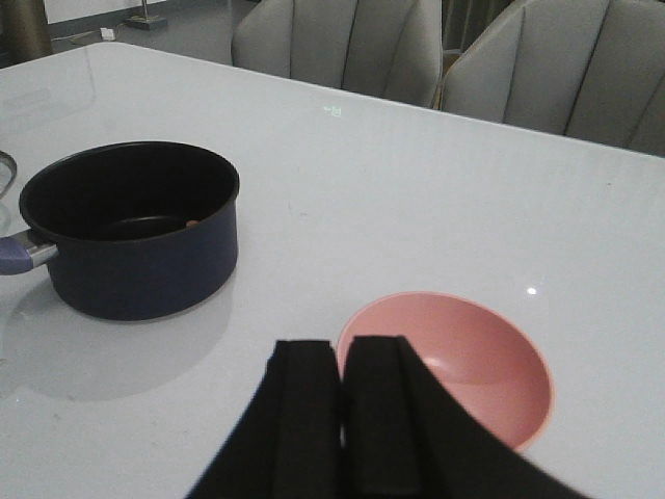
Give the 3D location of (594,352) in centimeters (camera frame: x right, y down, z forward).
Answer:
(21.6, 9.4, 42.1)

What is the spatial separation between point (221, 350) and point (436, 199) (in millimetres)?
332

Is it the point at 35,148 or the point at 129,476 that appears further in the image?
the point at 35,148

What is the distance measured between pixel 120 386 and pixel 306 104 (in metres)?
0.594

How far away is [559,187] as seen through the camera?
65.5 cm

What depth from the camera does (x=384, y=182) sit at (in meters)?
0.642

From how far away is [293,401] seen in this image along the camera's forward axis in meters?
0.087

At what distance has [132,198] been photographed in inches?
20.35

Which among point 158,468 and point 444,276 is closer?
point 158,468

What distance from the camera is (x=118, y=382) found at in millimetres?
368

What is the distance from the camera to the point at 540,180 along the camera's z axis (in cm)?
66.9

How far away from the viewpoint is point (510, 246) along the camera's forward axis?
1.773 ft

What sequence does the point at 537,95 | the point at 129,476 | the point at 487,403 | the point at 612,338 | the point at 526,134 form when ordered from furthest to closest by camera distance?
1. the point at 537,95
2. the point at 526,134
3. the point at 612,338
4. the point at 487,403
5. the point at 129,476

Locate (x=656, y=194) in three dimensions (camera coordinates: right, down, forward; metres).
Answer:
(0.414, -0.054, 0.654)

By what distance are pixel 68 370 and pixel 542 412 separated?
323mm

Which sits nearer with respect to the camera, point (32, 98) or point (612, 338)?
point (612, 338)

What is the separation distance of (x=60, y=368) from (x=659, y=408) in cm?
43.9

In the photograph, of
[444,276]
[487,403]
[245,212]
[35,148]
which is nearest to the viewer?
[487,403]

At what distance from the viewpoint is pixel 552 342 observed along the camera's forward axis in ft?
1.403

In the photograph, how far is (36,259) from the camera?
36.3 cm

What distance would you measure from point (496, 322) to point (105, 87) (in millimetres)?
766

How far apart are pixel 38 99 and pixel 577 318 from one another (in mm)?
809

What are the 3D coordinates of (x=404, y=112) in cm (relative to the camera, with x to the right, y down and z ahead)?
(12.4, -20.5, 84.1)
